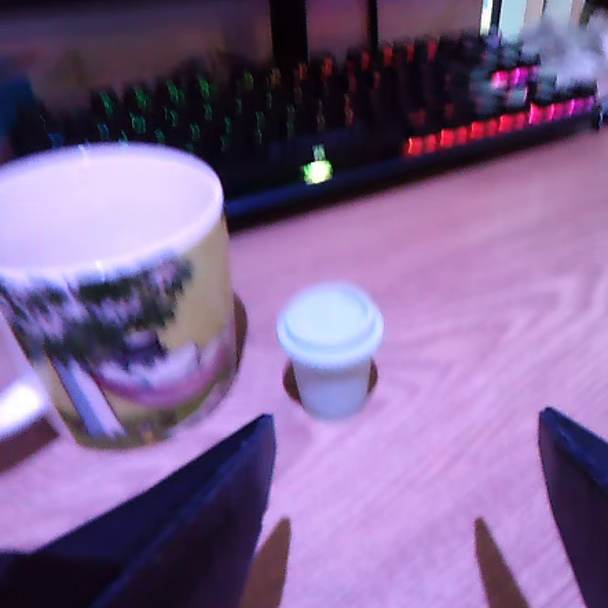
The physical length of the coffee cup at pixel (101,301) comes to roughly 109 mm.
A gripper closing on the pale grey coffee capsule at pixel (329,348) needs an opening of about 35 mm.
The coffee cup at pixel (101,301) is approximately 73 mm in width.
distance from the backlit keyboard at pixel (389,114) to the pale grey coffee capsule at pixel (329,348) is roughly 208 mm
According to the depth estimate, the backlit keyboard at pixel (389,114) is 369 mm from the camera.
